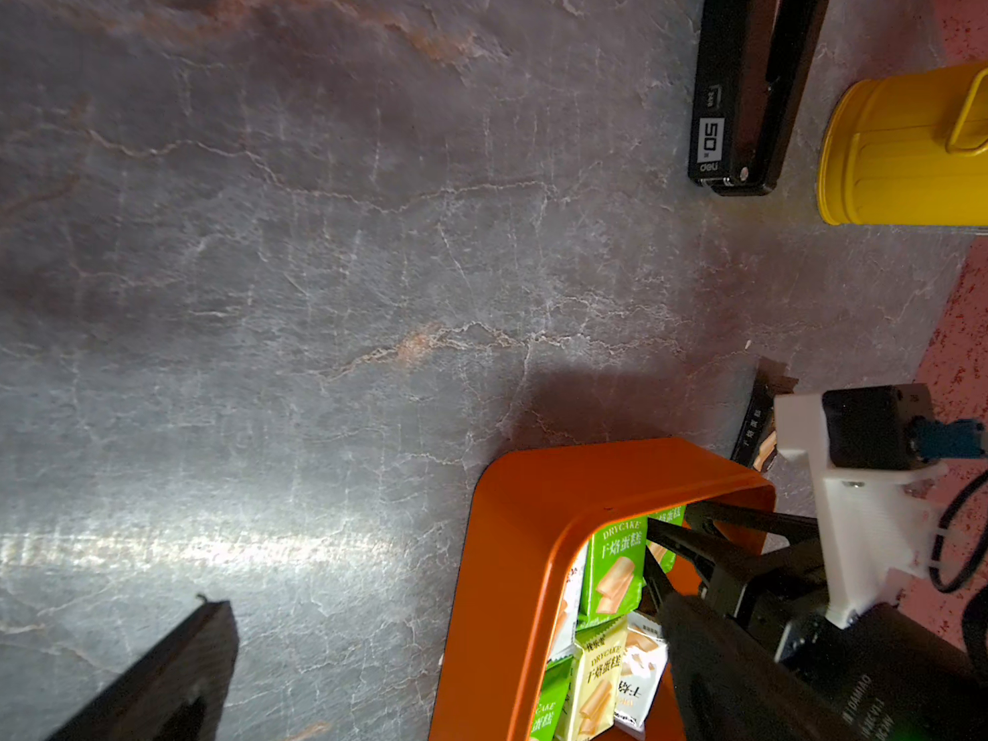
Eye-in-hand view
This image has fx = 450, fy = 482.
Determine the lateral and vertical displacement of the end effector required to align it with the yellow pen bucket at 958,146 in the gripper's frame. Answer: I'd say 28.4cm right and 7.7cm up.
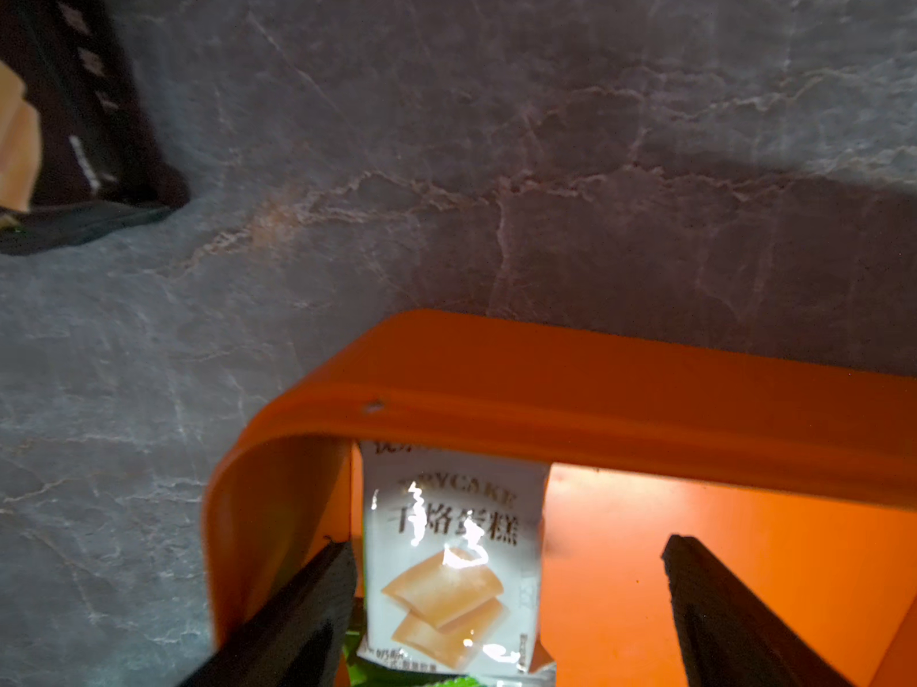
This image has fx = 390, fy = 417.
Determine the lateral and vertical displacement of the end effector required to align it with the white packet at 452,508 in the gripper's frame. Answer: I'd say 1.3cm left and 1.7cm up.
